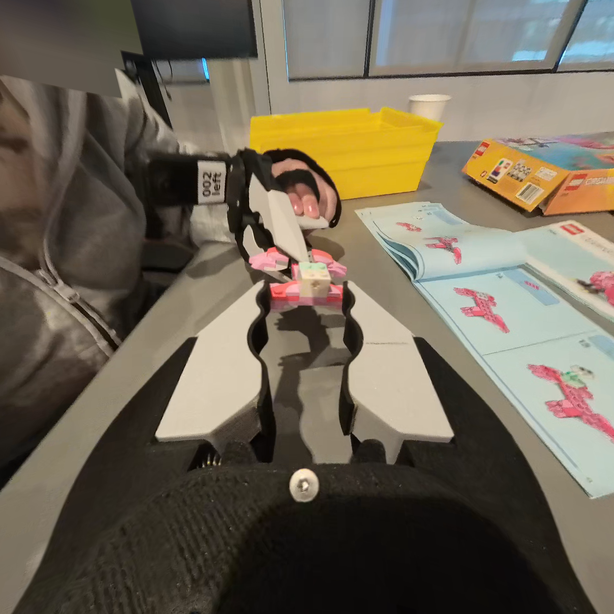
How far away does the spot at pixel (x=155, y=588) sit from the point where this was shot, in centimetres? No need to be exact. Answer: approximately 4 centimetres
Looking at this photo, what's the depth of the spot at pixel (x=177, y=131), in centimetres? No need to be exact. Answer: approximately 268 centimetres
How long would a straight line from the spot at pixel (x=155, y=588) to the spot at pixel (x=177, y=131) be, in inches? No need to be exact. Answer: approximately 137 inches
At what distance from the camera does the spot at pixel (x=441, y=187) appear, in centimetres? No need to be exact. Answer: approximately 47 centimetres
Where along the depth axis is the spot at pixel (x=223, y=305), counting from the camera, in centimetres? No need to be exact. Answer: approximately 27 centimetres
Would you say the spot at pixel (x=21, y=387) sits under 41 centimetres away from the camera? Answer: yes
